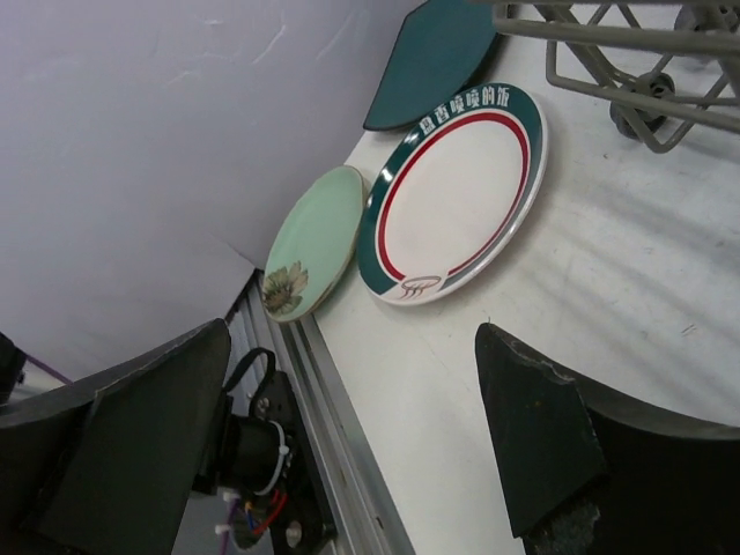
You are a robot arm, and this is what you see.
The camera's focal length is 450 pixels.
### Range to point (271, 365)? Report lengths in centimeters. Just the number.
50.1

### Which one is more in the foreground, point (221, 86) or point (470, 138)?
point (470, 138)

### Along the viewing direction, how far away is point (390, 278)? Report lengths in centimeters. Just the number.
39.2

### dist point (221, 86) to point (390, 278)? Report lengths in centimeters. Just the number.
32.6

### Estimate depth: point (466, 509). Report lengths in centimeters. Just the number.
26.8

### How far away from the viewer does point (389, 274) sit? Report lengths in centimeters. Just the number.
39.7

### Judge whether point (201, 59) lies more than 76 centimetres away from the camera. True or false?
False

